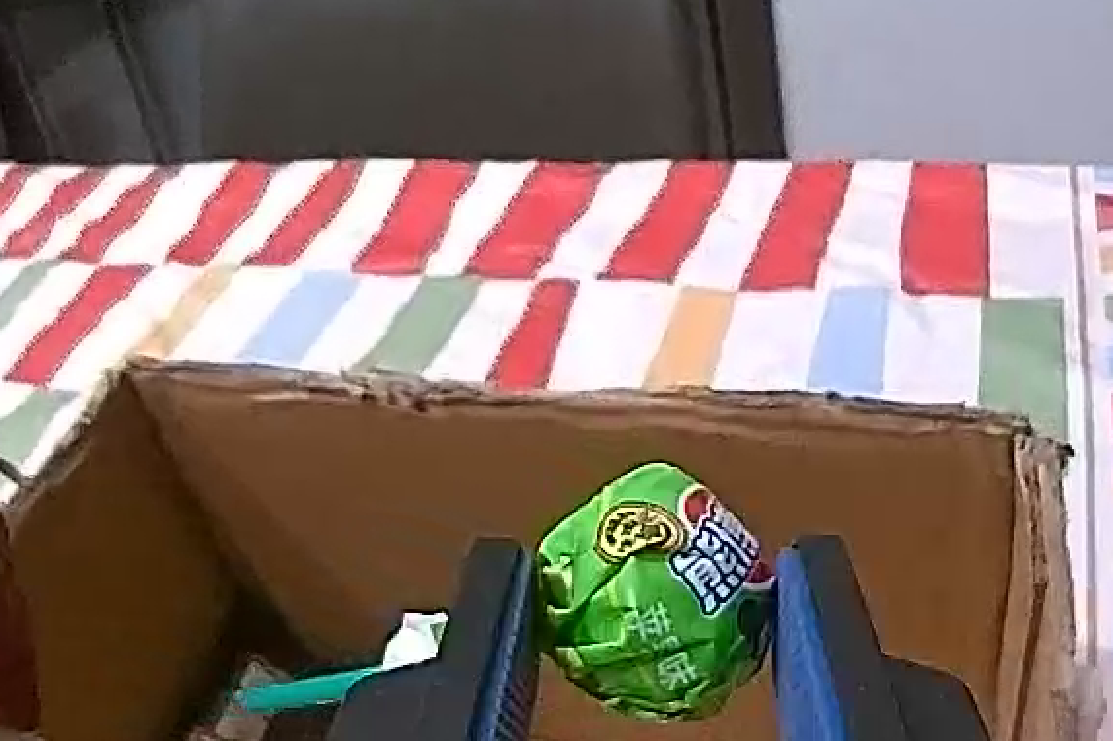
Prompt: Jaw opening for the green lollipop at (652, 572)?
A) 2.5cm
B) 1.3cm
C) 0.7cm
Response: A

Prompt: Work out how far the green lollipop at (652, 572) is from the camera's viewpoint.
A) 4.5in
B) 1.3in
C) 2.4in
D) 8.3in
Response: A

